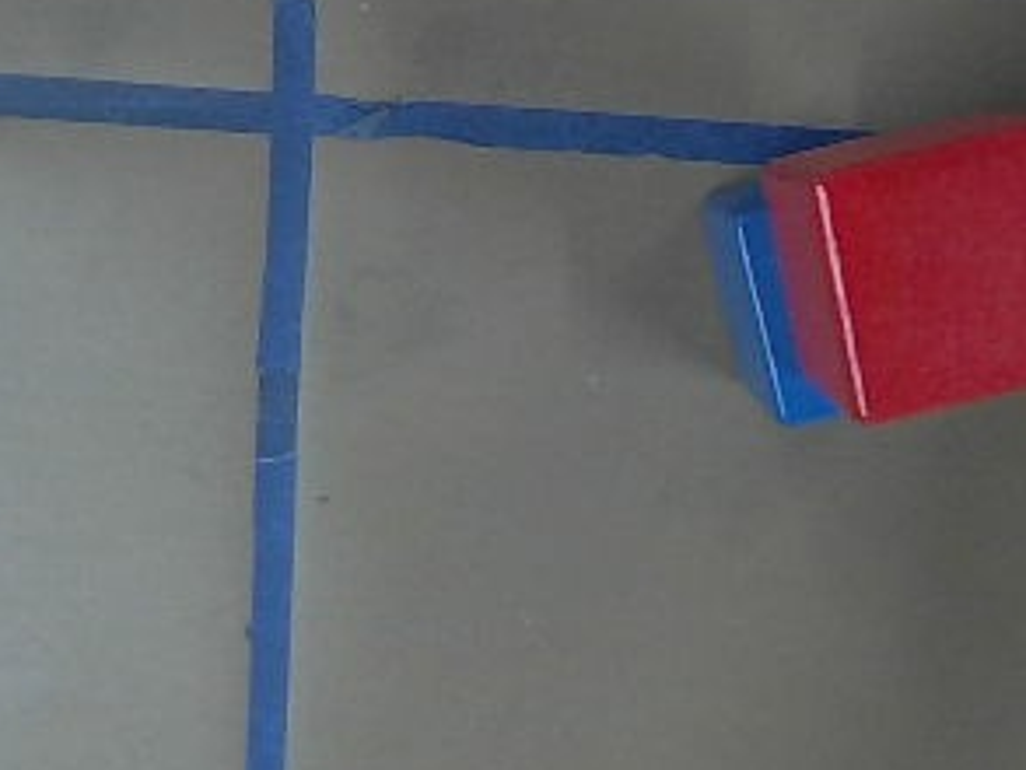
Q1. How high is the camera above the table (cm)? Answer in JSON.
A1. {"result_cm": 38.9}

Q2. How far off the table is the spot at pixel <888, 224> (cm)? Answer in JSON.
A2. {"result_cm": 9.5}

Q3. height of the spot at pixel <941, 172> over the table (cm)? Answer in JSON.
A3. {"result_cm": 9.5}

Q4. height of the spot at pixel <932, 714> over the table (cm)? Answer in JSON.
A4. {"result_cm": 0.0}

